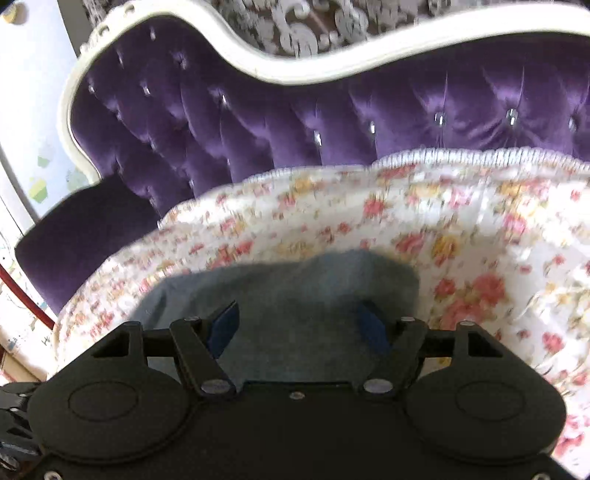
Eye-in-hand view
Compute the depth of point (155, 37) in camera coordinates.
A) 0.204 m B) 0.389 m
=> B)
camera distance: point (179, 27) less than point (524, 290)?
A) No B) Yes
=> A)
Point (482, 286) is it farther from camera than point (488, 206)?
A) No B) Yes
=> A)
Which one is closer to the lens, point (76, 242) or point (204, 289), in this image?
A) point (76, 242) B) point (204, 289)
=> B)
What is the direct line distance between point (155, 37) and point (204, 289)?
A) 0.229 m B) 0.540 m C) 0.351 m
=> B)
